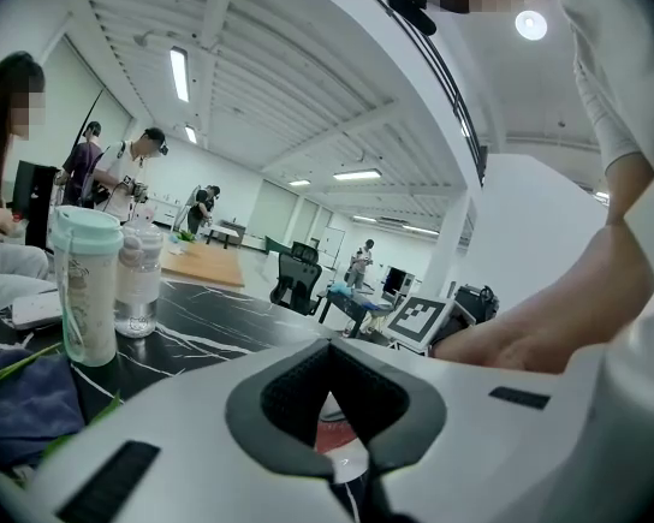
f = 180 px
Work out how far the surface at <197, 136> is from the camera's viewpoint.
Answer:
349 cm
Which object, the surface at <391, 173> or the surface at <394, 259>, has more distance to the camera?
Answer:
the surface at <394, 259>
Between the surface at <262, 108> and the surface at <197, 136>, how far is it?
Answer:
268 cm
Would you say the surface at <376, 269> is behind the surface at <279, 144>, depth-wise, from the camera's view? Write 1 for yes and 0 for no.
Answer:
1
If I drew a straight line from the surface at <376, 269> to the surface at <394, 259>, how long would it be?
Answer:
65 cm
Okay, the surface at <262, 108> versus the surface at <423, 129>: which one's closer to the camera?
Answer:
the surface at <423, 129>
